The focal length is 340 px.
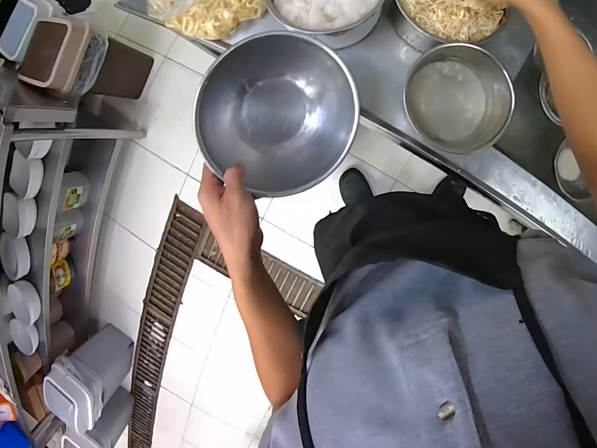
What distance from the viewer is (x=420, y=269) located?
0.981ft

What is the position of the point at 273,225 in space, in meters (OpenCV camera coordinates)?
(-0.103, 0.004, 1.419)

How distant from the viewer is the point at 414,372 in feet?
0.622

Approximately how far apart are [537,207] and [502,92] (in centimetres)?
23.7

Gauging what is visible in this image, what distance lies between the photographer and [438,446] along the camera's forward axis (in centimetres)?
14.5

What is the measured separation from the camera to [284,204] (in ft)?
4.596

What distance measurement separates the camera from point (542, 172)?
626 mm

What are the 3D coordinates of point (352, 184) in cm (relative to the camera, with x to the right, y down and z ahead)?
(20.3, -15.0, 129.0)

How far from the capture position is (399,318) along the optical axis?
0.248 meters

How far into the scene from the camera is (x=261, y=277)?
40.3 centimetres

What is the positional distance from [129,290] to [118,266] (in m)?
0.141

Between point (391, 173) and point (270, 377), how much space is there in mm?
1054

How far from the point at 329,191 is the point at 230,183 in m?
0.974

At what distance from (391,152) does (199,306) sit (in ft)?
3.734

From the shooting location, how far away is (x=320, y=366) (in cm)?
25.7

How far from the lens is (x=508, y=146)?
67.6cm

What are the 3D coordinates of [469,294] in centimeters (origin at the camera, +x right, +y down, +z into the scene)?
(12.7, 5.3, 22.9)
